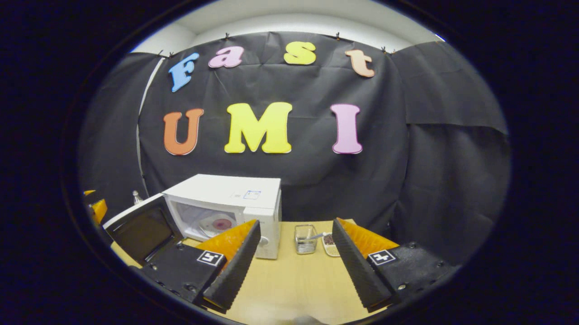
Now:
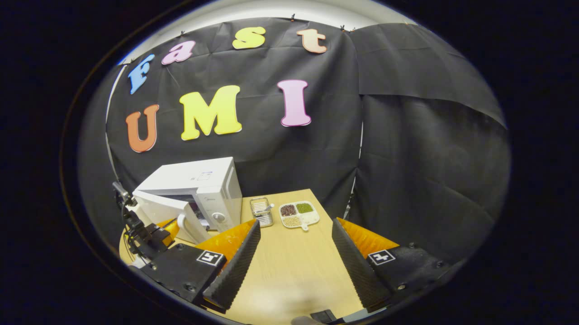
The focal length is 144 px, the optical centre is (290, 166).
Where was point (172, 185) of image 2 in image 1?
[212, 198]
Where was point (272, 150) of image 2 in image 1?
[320, 176]
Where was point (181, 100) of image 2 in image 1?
[228, 109]
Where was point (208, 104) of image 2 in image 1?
[258, 118]
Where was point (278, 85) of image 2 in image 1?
[332, 108]
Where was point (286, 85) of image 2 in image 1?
[339, 109]
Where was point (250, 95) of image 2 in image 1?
[303, 115]
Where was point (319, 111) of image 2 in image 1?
[369, 140]
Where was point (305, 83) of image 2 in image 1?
[357, 109]
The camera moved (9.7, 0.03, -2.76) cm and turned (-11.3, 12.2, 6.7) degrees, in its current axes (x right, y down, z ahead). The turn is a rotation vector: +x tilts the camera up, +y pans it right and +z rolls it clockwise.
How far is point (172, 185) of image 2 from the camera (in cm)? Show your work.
Same point in image 1: (212, 198)
Lens distortion: too large to triangulate
Depth by eye ≈ 37.4 cm
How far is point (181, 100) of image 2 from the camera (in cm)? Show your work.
Same point in image 1: (228, 109)
Lens distortion: too large to triangulate
Depth by eye ≈ 52.5 cm
